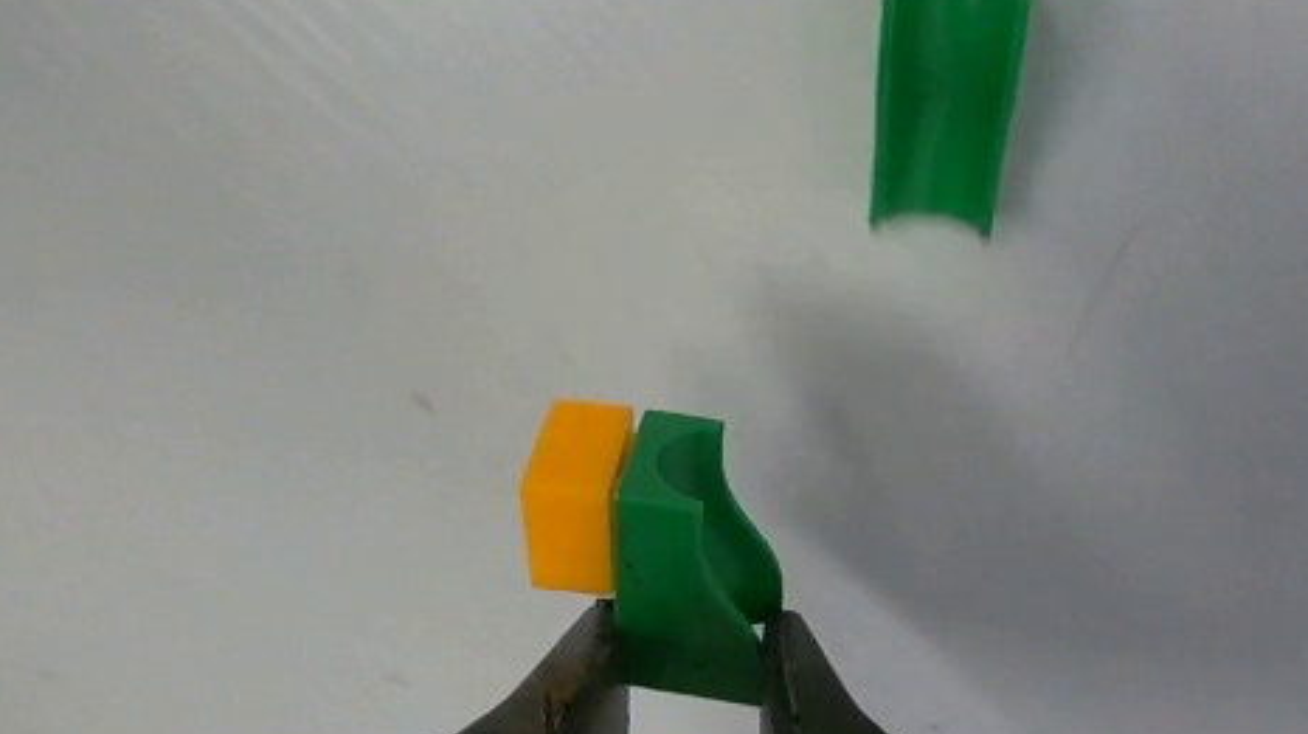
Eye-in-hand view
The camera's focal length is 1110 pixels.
[request] From this photo, how wide is the orange-yellow lego near (x=578, y=459)?
Options: 2.2 cm | 1.0 cm
[reply] 1.0 cm
[request] length the orange-yellow lego near (x=578, y=459) please
Options: 10.7 cm | 3.6 cm | 2.1 cm | 6.2 cm
[reply] 2.1 cm
[request] Quick one: depth of the green lego near (x=696, y=569)?
Options: 12.2 cm | 5.6 cm
[reply] 12.2 cm
